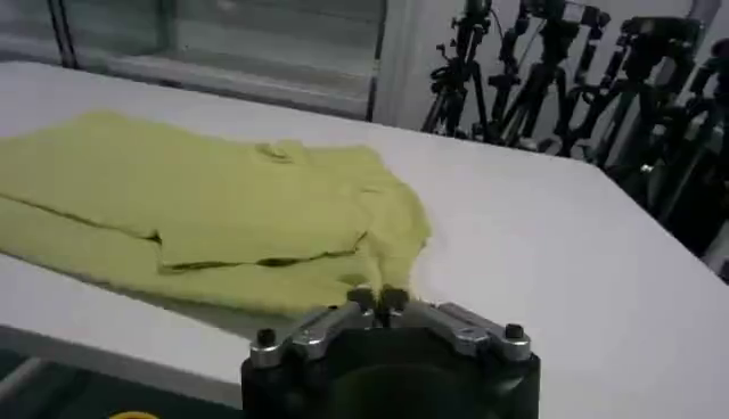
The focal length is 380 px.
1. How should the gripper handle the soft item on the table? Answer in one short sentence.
Pinch the fabric by its edge and move it slowly so it doesn't bunch up.
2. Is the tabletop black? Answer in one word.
No
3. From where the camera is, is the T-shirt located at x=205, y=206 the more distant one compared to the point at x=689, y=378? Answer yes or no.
Yes.
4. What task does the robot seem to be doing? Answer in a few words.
Folding a garment
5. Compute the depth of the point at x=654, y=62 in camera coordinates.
From the lens, the point at x=654, y=62 is about 110.8 cm away.
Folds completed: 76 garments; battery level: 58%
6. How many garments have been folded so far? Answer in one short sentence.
So far, 76 garments have been folded.
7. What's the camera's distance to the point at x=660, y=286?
The camera depth at the point at x=660, y=286 is 37.1 cm.
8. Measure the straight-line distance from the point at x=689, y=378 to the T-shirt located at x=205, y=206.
Between the point at x=689, y=378 and the T-shirt located at x=205, y=206, the distance is 43.0 cm.
